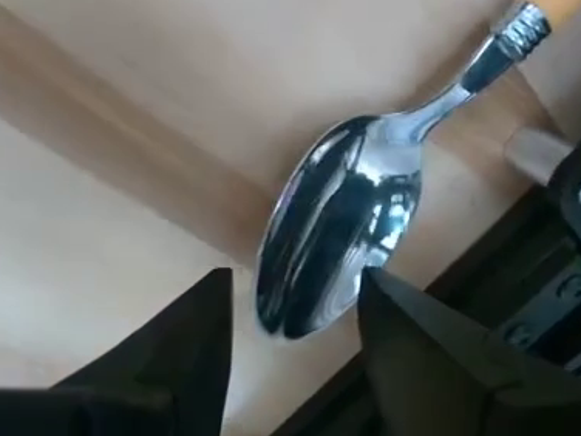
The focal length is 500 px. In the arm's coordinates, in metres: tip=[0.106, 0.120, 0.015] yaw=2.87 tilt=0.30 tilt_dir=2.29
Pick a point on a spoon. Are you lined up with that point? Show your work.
Spoon: pixel (343, 232)
Spot straight below the gripper: (279, 252)
Offset right in the image ~ 0.017 m
Offset up in the image ~ 0.003 m
Image right, in the arm's axes = (cos(yaw), sin(yaw)) = (cos(2.87), sin(2.87)) = (-0.963, 0.268)
Image up, in the arm's axes = (-sin(yaw), cos(yaw)) = (-0.268, -0.963)
Move = offset right * image right + offset up * image up = 0.017 * (-0.963, 0.268) + 0.003 * (-0.268, -0.963) = (-0.017, 0.002) m
Target = tip + move = (0.106, 0.120) + (-0.017, 0.002) = (0.089, 0.122) m
Length of the move = sqrt((-0.017)**2 + 0.002**2) = 0.017 m
Lined up (within 0.02 m)? 0.017 < 0.02, so yes
